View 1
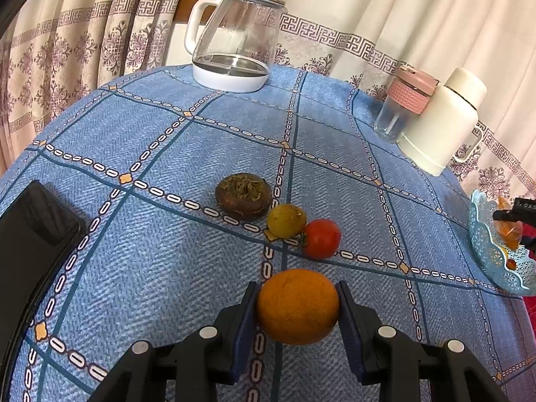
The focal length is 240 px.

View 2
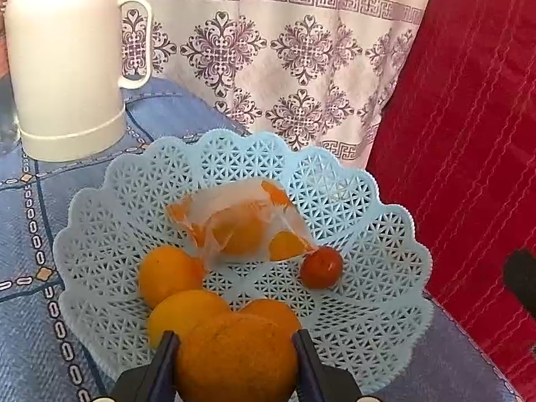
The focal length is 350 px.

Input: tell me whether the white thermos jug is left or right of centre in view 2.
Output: left
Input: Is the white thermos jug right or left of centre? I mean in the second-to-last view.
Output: right
